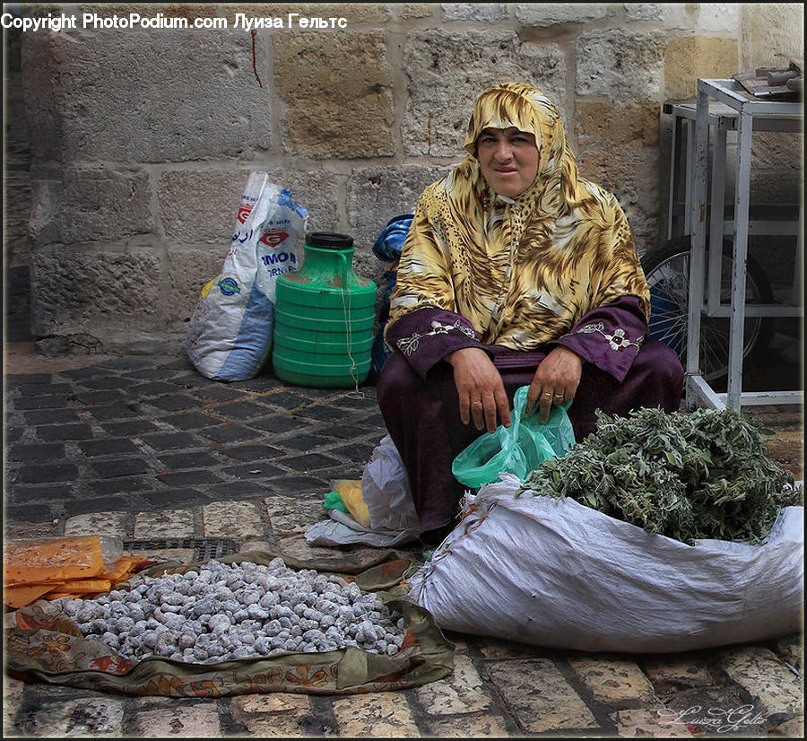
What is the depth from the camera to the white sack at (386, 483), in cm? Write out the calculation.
Edges: (386, 436), (410, 530)
Physical span across the view ≈ 30.5 cm
Span in pixels = √((410 - 386)² + (530 - 436)²) = 97 px
Focal length ≈ 1120 px
Depth = focal length · physical span / span in pixels = 1120 · 30.5 / 97 = 352.2 cm
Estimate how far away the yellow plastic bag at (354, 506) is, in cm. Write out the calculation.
Edges: (351, 480), (364, 527)
Physical span across the view ≈ 15.8 cm
Span in pixels = √((364 - 351)² + (527 - 480)²) = 49 px
Depth = focal length · physical span / span in pixels = 1120 · 15.8 / 49 = 361.1 cm
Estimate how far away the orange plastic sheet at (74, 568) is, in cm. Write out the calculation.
Edges: (4, 573), (145, 561)
Physical span across the view ≈ 39.0 cm
Span in pixels = √((145 - 4)² + (573 - 561)²) = 142 px
Depth = focal length · physical span / span in pixels = 1120 · 39.0 / 142 = 307.6 cm
